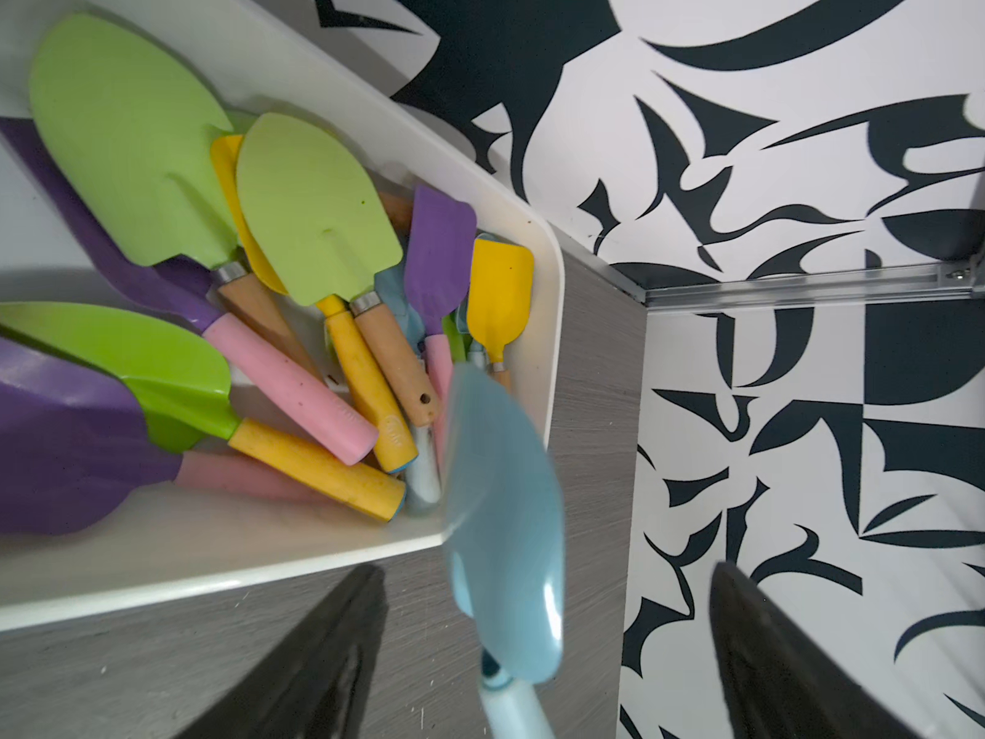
Q1. What's the left-right separation from the fingertips to the pink handle at [338, 427] in centimetres? A rough figure will do.
A1. 11 cm to the left.

Q2. The shovel at [170, 367] — left of the gripper or not?
A2. Yes.

